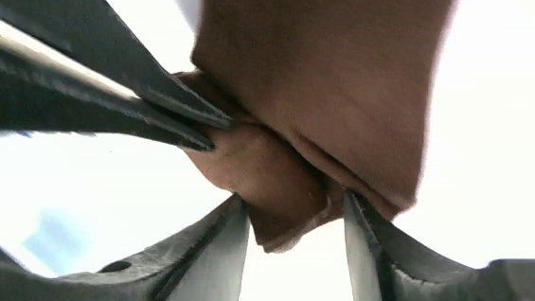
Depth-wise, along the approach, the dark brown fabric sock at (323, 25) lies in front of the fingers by 0.7 inches.
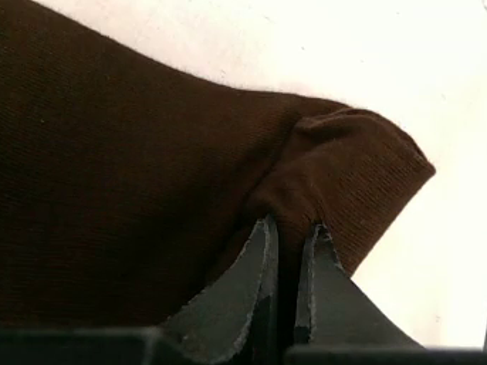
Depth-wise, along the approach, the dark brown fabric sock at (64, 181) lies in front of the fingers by 0.2 inches.
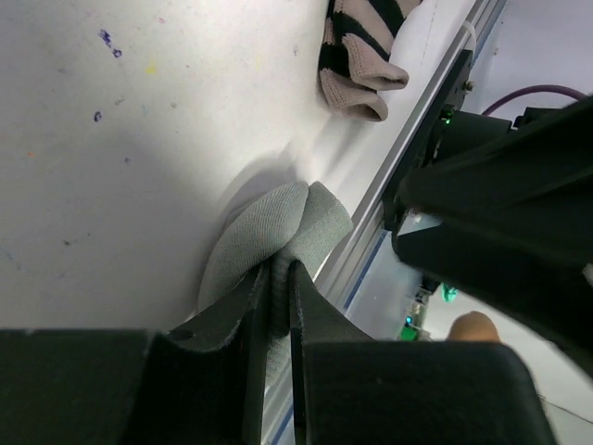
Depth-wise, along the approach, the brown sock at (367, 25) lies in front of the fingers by 3.6 inches.
